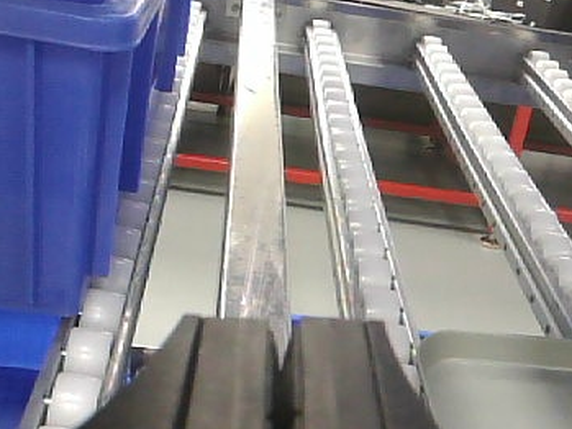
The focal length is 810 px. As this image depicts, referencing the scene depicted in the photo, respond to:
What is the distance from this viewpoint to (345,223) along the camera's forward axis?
24.85 inches

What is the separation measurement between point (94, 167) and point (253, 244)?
0.458 ft

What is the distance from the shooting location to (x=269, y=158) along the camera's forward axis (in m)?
0.659

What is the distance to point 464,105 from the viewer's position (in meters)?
0.942

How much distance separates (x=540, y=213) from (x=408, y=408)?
0.604 meters

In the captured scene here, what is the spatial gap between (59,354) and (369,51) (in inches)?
31.97

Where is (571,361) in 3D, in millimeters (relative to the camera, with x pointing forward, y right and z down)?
(464, 161, 83)

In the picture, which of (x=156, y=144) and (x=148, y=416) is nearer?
(x=148, y=416)

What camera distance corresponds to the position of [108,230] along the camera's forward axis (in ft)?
1.347

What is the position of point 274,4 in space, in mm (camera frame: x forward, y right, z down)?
(1127, -16, -295)

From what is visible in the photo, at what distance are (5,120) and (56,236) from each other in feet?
0.200

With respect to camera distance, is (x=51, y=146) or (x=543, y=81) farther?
(x=543, y=81)

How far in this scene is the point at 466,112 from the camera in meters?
0.917

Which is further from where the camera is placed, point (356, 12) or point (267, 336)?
point (356, 12)

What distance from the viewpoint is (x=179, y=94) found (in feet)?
2.570

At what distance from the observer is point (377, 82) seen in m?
1.186

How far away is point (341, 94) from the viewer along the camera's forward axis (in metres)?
0.928
